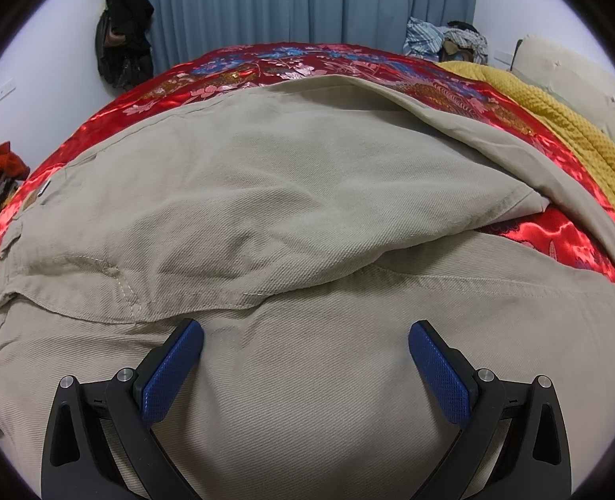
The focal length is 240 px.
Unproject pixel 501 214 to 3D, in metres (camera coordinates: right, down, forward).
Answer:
(0.117, -0.022, 0.112)

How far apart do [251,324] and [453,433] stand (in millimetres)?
90

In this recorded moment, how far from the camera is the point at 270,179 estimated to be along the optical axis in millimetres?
120

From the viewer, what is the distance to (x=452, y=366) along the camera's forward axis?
6.2 cm

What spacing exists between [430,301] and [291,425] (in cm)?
7.2

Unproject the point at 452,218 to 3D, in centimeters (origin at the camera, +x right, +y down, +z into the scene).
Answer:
(7.0, -1.5, 10.2)

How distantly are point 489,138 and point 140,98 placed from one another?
0.57 metres

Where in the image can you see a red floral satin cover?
[268, 66]

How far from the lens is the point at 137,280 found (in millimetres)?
88

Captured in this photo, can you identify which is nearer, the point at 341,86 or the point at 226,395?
the point at 226,395

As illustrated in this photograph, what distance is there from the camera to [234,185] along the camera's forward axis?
0.388ft

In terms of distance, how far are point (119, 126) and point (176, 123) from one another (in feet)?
0.58

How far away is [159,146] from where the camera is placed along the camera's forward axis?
15.0 centimetres

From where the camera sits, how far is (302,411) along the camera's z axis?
0.07 meters

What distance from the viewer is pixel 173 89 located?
339mm

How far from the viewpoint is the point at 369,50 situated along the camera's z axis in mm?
859

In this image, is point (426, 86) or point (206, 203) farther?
point (426, 86)

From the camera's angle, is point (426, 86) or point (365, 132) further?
point (426, 86)
